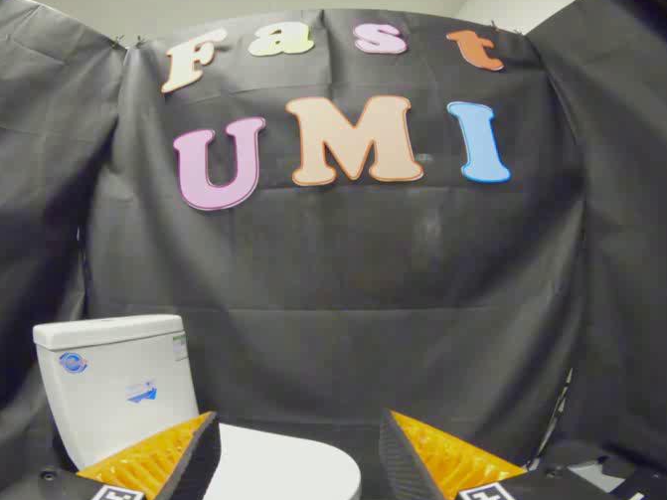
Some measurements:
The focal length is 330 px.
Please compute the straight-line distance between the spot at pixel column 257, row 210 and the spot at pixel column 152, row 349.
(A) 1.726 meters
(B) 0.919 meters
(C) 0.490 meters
C
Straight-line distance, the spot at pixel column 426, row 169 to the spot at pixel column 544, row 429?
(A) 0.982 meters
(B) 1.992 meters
A
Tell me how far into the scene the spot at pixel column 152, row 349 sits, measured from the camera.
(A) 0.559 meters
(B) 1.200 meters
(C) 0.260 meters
A
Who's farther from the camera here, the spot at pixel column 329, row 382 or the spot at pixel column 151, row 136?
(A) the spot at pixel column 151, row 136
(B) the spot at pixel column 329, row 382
A
